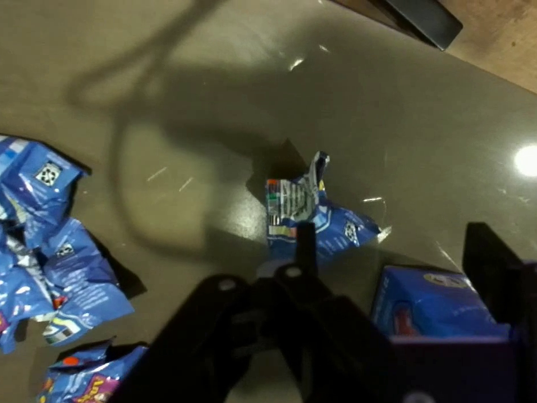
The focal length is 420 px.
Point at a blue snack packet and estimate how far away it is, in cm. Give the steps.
Pixel: (298, 202)
Endpoints: (290, 180), (333, 256)
Size in the image = sqrt((333 - 290)^2 + (256 - 180)^2) = 87 px
True size: about 5.2 cm
Distance = focal length * true size / size in the image = 420 * 5.2 / 87 = 25.1 cm
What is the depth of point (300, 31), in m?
0.236
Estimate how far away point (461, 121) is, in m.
0.258
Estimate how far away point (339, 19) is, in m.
0.236
